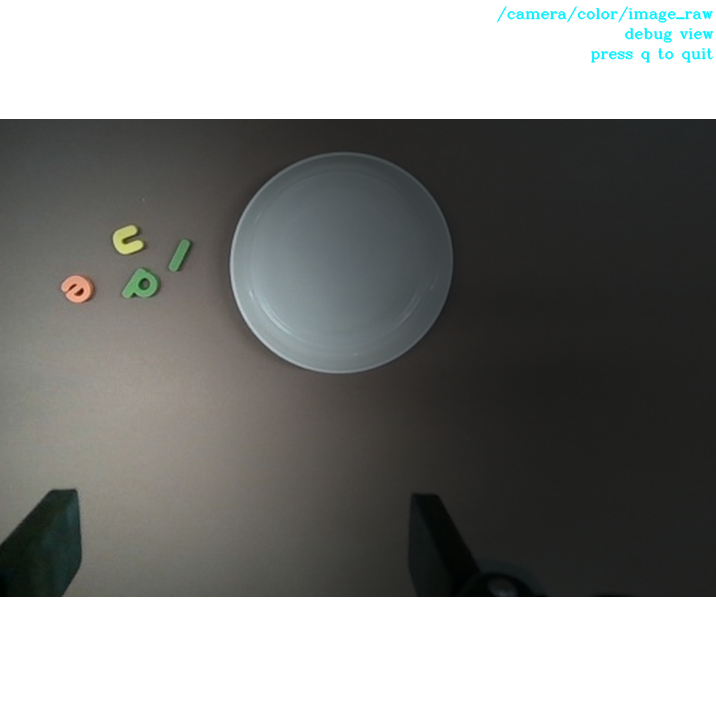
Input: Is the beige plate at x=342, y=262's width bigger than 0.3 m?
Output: Nope.
